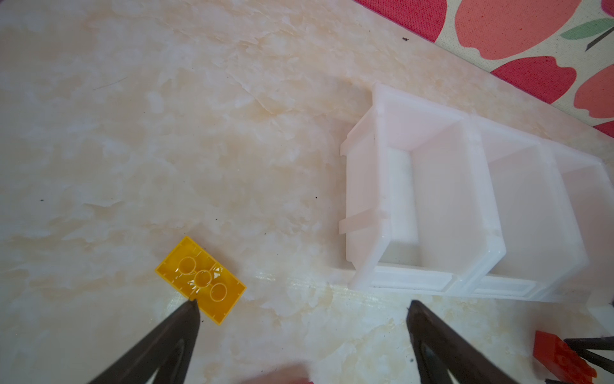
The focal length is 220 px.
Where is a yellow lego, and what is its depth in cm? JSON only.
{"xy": [203, 280], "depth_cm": 17.3}
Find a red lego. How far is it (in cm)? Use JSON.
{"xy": [553, 352], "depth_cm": 25.9}
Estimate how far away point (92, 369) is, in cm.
15.5
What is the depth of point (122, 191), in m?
0.192
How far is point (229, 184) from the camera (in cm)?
22.1
